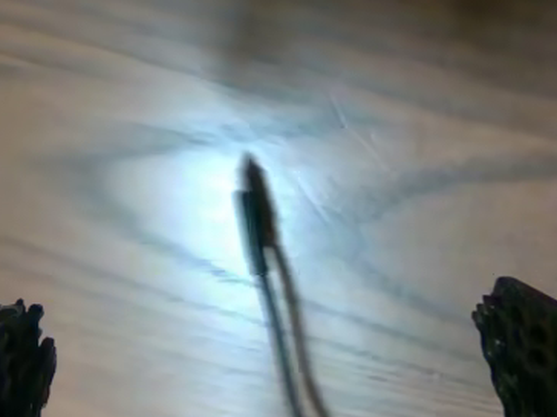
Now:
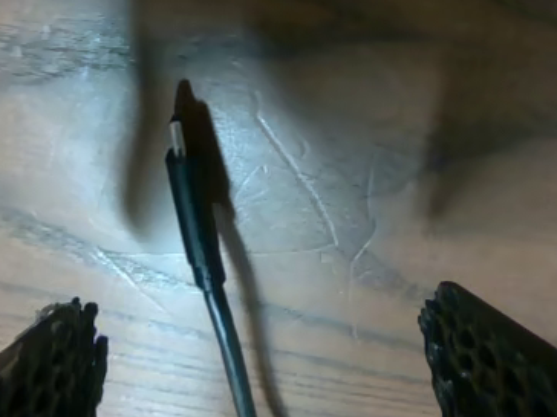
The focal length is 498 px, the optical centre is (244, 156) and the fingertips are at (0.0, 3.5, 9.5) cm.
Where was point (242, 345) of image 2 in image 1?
[284, 332]
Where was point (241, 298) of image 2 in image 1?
[283, 293]
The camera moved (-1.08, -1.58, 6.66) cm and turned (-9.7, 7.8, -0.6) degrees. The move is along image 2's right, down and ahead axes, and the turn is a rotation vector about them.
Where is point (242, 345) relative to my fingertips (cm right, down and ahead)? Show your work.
Match in image 1: (284, 332)
Lens distortion: small
Without the rotation = (284, 332) rotated by (9.7, -7.8, 0.6) degrees = (214, 241)
Shift in y = 241 - 345 = -104 px
Pixels from centre = 241 - 156 = 85 px
Depth = (focal length · move down - pixels from centre · move ahead) / shift = (498 · (-1.58) - 85 · 6.66) / (-104) = (-786.84 - 566.1) / (-104) = -1352.94 / (-104) = 13.0 cm
Right of the camera = (x - centre x) · depth / focal length = (242 - 244) · 13.0 / 498 = -0.1 cm
Down from the camera = (y - centre y) · depth / focal length = (345 - 156) · 13.0 / 498 = 4.9 cm
From the fingertips = (right, down, depth) - fingertips = (-0.1, 4.9, 13.0) - (0.0, 3.5, 9.5) = (-0.1, 1.4, 3.5) cm
Would closing now pinch that exact spot? no
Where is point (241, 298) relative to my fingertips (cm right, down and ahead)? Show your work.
Match in image 1: (283, 293)
Lens distortion: small
Without the rotation = (283, 293) rotated by (9.7, -7.8, 0.6) degrees = (214, 205)
Shift in y = 205 - 298 = -93 px
Pixels from centre = 205 - 156 = 49 px
Depth = (focal length · move down - pixels from centre · move ahead) / shift = (498 · (-1.58) - 49 · 6.66) / (-93) = (-786.84 - 326.34) / (-93) = -1113.18 / (-93) = 12.0 cm
Right of the camera = (x - centre x) · depth / focal length = (241 - 244) · 12.0 / 498 = -0.1 cm
Down from the camera = (y - centre y) · depth / focal length = (298 - 156) · 12.0 / 498 = 3.4 cm
From the fingertips = (right, down, depth) - fingertips = (-0.1, 3.4, 12.0) - (0.0, 3.5, 9.5) = (-0.1, -0.1, 2.5) cm
Would closing now pinch that exact spot? no
